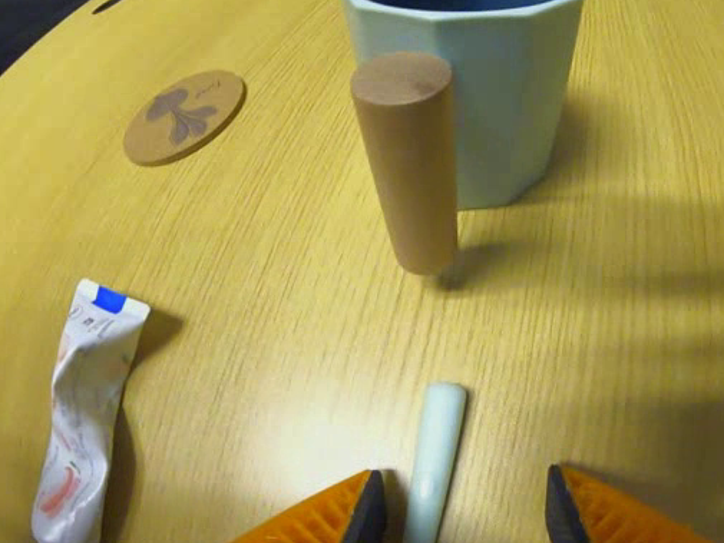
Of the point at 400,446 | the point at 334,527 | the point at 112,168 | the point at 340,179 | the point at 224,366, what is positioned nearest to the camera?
the point at 334,527

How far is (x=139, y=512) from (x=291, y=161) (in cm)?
17.0

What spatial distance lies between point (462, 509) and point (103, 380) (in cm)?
13.3

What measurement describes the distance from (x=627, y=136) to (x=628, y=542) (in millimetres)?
174

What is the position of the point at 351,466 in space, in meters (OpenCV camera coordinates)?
(-0.006, 0.067, 0.129)

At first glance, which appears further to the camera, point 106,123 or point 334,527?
point 106,123

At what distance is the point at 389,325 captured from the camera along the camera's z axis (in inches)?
5.77

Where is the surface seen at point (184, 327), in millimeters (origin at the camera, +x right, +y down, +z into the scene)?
(-68, 23, 163)

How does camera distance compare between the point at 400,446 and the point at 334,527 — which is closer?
the point at 334,527

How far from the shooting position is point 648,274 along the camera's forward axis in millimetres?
135

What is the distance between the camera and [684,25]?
200 millimetres

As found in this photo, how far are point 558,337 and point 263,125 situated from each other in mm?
166

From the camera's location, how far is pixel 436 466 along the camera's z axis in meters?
0.118

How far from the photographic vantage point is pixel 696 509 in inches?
3.74

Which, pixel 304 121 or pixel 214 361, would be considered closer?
pixel 214 361

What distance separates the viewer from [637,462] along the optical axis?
108 mm

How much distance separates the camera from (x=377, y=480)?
12.0cm

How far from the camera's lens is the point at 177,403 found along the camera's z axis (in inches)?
5.90

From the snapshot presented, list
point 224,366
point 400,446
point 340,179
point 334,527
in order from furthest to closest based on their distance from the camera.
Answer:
point 340,179, point 224,366, point 400,446, point 334,527

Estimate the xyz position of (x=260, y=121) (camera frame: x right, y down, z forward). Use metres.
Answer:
(-0.052, -0.081, 0.207)

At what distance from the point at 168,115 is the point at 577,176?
20.9 cm

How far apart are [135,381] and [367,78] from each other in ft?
0.481

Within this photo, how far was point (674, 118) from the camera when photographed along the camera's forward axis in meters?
0.164
